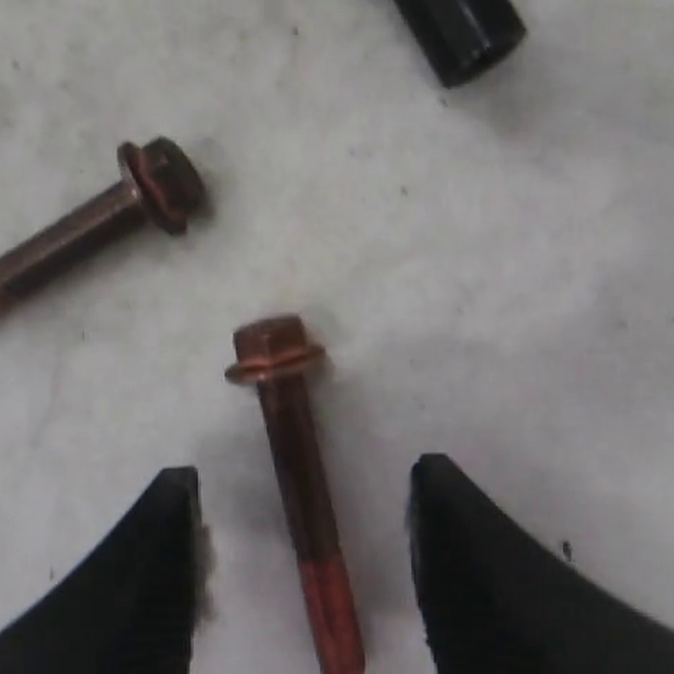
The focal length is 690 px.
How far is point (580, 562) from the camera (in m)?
0.140
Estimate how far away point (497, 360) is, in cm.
14.0
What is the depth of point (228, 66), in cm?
14.3
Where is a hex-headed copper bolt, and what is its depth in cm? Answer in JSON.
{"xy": [291, 423], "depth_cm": 13.7}
